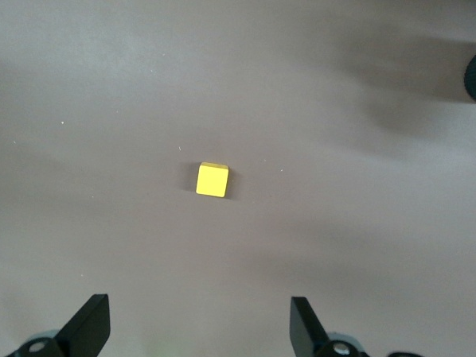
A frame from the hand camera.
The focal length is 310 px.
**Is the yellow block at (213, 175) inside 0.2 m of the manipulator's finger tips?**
no

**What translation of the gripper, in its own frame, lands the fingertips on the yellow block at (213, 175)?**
0.002 m to the left, 0.046 m up, 0.370 m forward

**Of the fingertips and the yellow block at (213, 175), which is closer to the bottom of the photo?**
the fingertips

